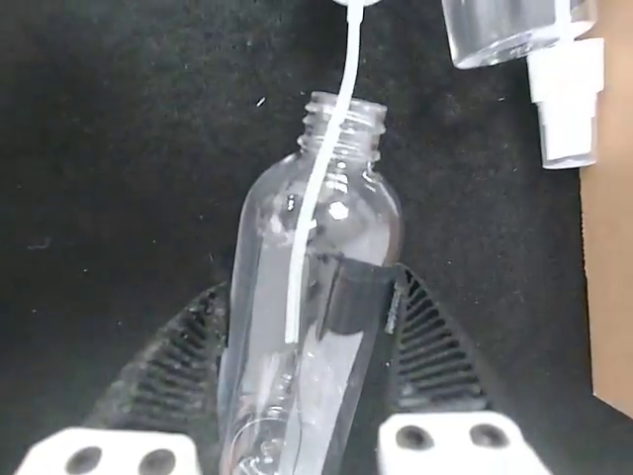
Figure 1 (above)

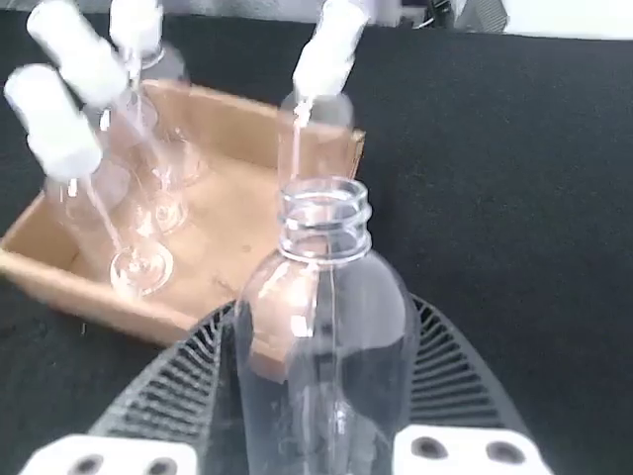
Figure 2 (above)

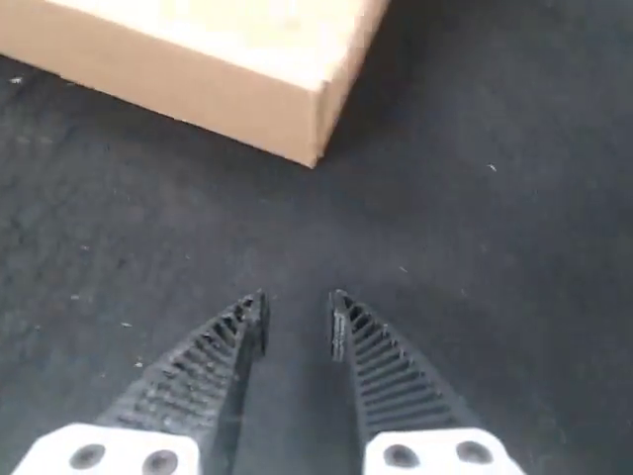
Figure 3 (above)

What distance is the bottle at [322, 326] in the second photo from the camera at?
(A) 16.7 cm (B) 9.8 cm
(B) 9.8 cm

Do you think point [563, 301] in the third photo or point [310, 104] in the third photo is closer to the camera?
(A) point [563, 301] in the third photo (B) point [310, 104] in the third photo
(B) point [310, 104] in the third photo

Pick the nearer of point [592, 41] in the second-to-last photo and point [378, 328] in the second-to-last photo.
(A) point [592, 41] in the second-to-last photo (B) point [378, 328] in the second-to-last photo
(B) point [378, 328] in the second-to-last photo

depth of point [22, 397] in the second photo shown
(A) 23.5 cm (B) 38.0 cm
(A) 23.5 cm

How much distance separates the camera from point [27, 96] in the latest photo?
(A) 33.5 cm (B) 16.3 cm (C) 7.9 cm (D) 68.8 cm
(B) 16.3 cm

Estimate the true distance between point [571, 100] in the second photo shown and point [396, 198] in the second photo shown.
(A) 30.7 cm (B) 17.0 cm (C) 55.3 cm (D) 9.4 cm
(B) 17.0 cm

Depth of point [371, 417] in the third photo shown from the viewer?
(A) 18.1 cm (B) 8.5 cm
(B) 8.5 cm

